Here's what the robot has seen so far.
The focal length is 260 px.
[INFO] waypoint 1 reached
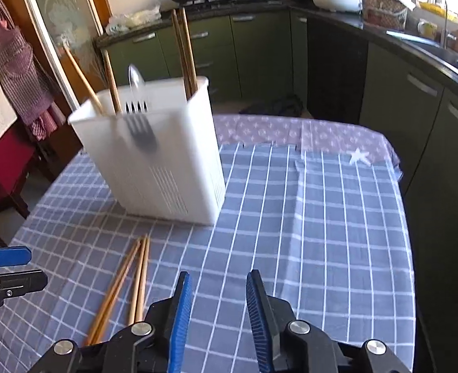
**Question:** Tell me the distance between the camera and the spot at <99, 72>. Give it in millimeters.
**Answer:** 1433 millimetres.

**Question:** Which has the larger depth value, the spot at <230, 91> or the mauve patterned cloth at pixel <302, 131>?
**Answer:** The spot at <230, 91>.

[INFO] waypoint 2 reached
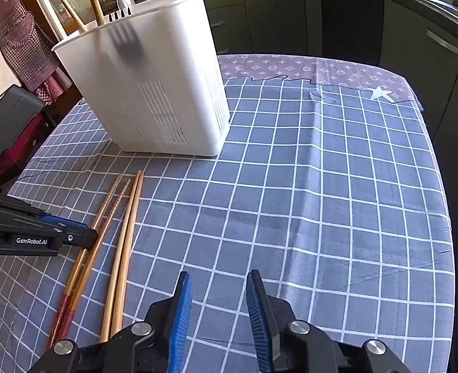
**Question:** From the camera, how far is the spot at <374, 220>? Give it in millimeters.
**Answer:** 188 millimetres.

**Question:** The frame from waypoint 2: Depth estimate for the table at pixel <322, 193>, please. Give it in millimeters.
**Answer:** 212 millimetres.

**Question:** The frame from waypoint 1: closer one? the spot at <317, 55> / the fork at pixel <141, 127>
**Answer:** The fork at pixel <141, 127>.

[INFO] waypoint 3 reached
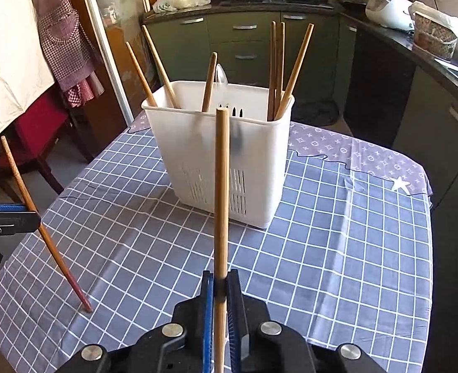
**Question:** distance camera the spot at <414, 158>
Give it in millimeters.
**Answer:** 820 millimetres.

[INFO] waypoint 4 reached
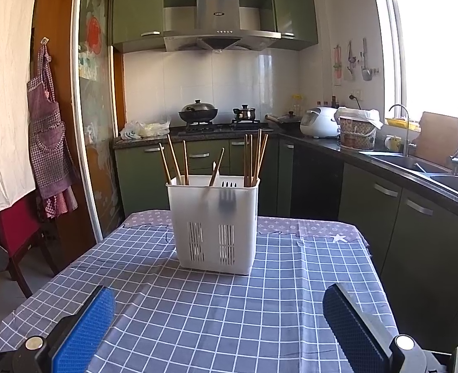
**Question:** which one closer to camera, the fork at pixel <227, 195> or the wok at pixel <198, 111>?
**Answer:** The fork.

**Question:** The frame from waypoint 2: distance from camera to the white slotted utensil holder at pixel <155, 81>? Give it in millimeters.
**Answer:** 190 millimetres.

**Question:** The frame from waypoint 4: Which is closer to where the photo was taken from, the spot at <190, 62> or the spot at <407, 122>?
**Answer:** The spot at <407, 122>.

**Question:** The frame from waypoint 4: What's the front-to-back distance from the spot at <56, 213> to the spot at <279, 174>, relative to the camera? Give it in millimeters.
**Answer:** 764 millimetres.

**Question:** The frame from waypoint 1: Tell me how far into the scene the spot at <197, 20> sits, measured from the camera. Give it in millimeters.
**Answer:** 1380 millimetres.

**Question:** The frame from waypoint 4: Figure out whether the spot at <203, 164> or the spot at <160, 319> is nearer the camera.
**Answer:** The spot at <160, 319>.

